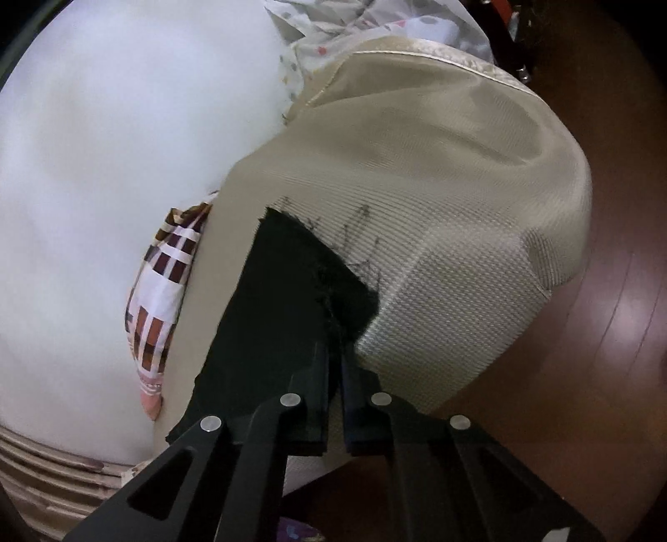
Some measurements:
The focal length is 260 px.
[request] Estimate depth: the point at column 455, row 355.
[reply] 13.1 cm
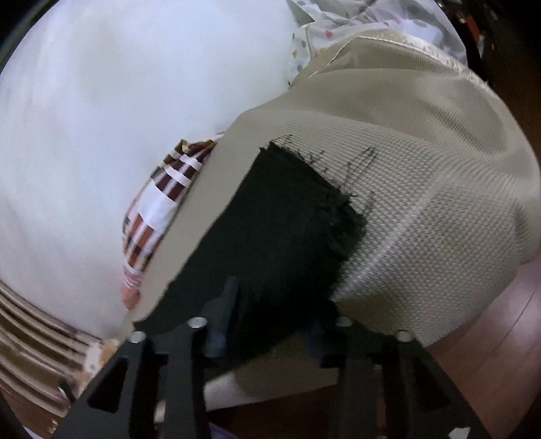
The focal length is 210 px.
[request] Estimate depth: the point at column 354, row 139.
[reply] 14.3 cm
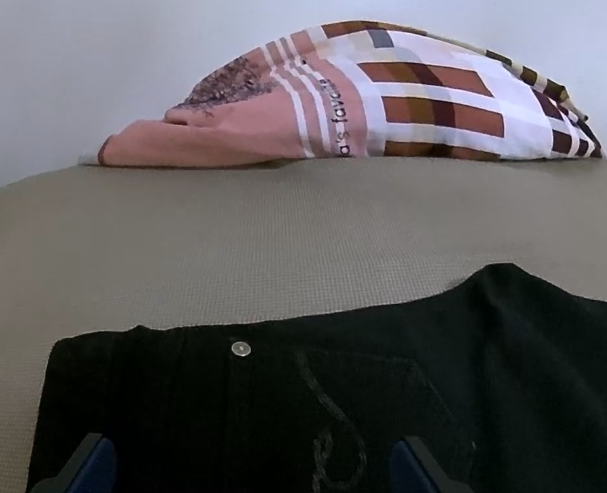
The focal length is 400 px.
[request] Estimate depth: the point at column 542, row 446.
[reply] 16.9 cm
